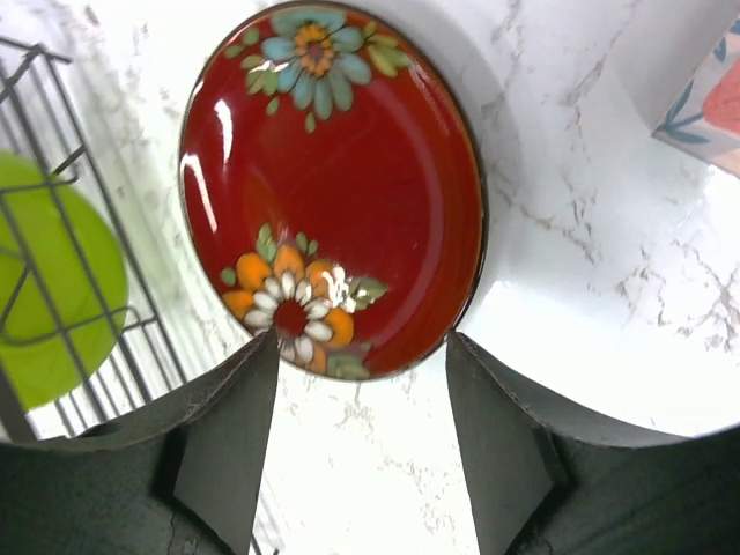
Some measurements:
The distance from the camera to point x=37, y=275 is 9 in.
The vector from point x=37, y=275 to point x=445, y=167 has a length of 9 in.
The camera is separated from point x=445, y=167 by 6 in.
Measured in 3D, the distance from point x=254, y=483 to point x=239, y=414 is 1 in.
Relative to the camera, point x=254, y=483 sits at a depth of 5 in.
When point x=420, y=396 and point x=239, y=414 are compared by camera distance, the farther is point x=420, y=396.
